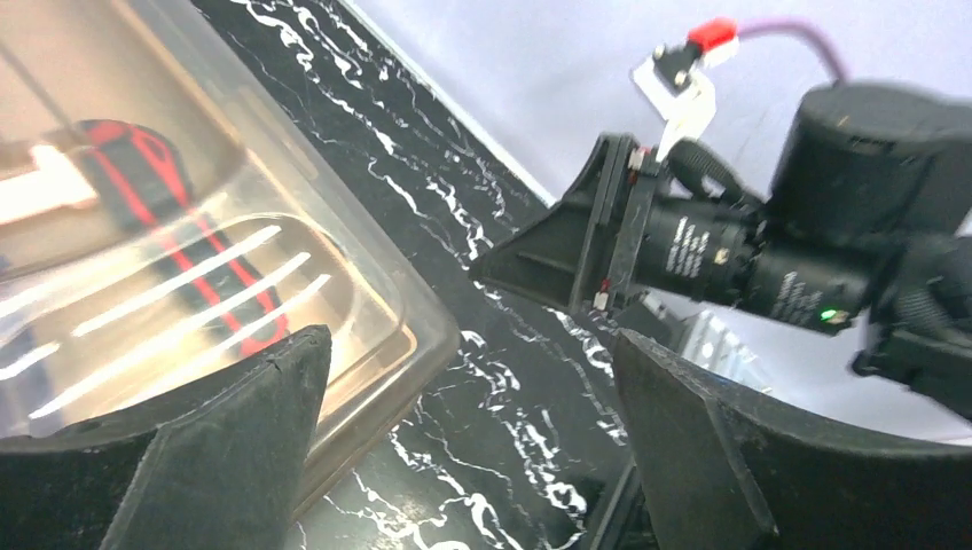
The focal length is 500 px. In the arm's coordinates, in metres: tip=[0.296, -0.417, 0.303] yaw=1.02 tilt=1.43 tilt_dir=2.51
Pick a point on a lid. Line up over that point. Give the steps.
Lid: at (116, 258)
Spot straight below the gripper: (375, 407)
Offset right in the image ~ -0.108 m
Offset up in the image ~ 0.036 m
Image right, in the arm's axes = (cos(yaw), sin(yaw)) = (cos(1.02), sin(1.02)) = (0.523, 0.852)
Image up, in the arm's axes = (-sin(yaw), cos(yaw)) = (-0.852, 0.523)
Move = offset right * image right + offset up * image up = -0.108 * (0.523, 0.852) + 0.036 * (-0.852, 0.523) = (-0.087, -0.073) m
Goal = tip + move = (0.296, -0.417) + (-0.087, -0.073) = (0.209, -0.490) m
Length of the move = sqrt((-0.087)**2 + (-0.073)**2) = 0.114 m
Lined up before moving (within 0.02 m)? 0.114 >= 0.02, so no
